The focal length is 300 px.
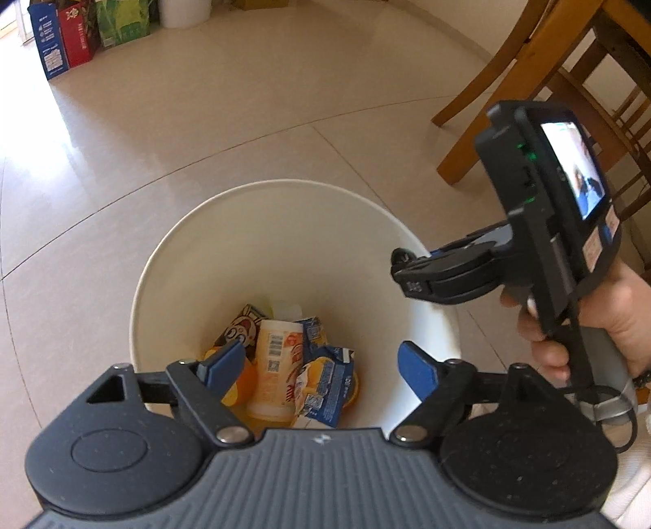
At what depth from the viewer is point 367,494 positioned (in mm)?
44

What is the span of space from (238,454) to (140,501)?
0.081 feet

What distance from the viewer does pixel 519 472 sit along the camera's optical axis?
0.041 m

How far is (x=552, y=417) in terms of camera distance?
5.5cm

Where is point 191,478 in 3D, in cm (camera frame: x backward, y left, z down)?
(-4.4, 2.6, 3.9)

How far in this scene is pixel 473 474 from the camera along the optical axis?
44mm

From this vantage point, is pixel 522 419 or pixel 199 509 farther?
pixel 522 419

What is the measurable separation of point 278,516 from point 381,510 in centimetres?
1.8

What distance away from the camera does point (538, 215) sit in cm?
9.9

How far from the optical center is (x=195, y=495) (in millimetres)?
40

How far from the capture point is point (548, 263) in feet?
0.332

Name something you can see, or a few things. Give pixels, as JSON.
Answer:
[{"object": "white cylinder", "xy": [183, 12]}, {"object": "trash", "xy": [284, 366]}, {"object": "wooden chair", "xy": [541, 73]}]

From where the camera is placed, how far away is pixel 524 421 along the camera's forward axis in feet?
0.186

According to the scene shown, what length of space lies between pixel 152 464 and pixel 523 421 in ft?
0.280

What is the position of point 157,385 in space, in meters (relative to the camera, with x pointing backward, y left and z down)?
(-0.084, 0.056, 0.037)
